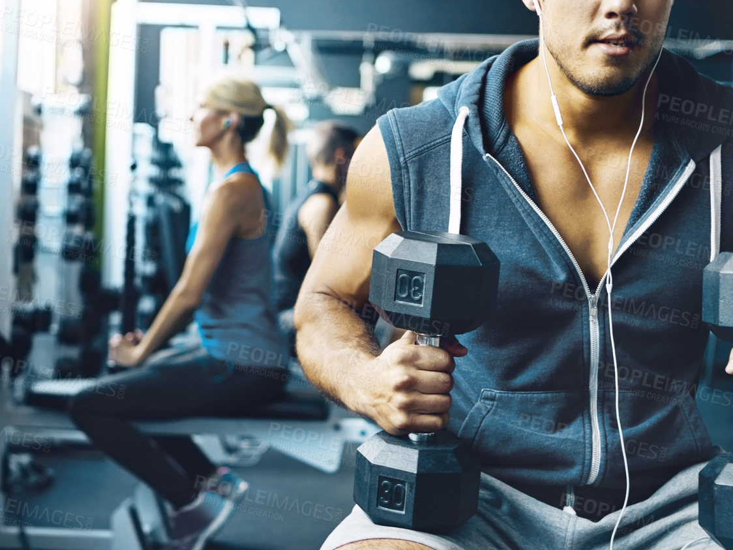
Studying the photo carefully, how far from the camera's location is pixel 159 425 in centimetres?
268

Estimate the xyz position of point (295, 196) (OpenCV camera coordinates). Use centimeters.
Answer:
(-88, -96, 1146)

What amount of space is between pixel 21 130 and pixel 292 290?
1.41m

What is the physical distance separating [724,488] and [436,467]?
335mm

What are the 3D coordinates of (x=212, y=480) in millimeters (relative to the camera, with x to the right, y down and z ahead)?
(-490, 654, 2989)

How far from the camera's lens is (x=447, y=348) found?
113 centimetres

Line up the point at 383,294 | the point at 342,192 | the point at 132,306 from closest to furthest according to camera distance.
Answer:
the point at 383,294
the point at 132,306
the point at 342,192

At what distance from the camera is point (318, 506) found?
11.6 ft

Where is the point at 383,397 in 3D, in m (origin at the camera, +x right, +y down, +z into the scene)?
(0.02, 0.15, 1.12)

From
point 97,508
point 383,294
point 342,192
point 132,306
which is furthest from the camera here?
point 342,192

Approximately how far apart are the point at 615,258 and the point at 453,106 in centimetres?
32

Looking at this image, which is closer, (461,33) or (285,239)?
(285,239)

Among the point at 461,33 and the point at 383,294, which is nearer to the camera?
the point at 383,294

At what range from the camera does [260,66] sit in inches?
305

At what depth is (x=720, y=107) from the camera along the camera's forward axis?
1344 millimetres

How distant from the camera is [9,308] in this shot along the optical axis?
292cm

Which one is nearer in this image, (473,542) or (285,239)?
(473,542)

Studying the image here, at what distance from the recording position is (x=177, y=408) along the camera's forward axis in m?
2.66

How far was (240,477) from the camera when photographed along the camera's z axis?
3.92 meters

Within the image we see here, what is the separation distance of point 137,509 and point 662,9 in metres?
2.30

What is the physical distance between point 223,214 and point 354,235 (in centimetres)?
153

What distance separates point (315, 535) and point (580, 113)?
220cm

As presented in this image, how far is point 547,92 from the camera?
54.2 inches
